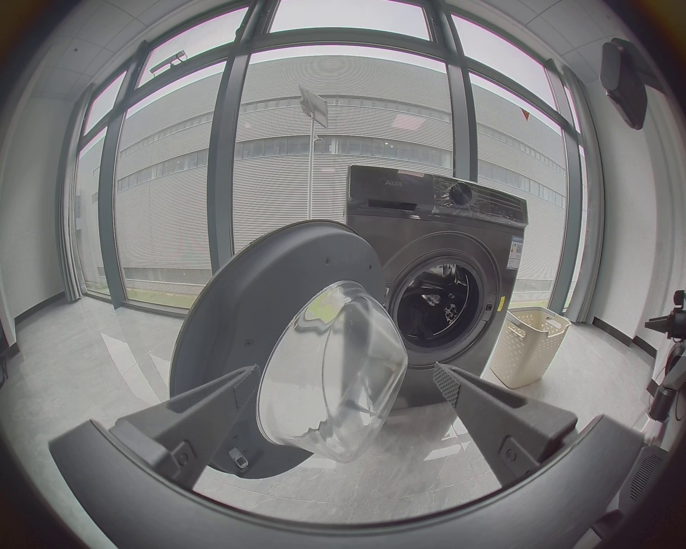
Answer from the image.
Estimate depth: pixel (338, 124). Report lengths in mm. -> 912
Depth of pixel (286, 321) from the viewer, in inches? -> 7.3
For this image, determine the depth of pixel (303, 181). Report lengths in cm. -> 100.0
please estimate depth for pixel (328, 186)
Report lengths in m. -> 1.009
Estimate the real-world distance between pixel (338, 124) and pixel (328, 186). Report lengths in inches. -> 15.5
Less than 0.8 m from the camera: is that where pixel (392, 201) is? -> Yes.
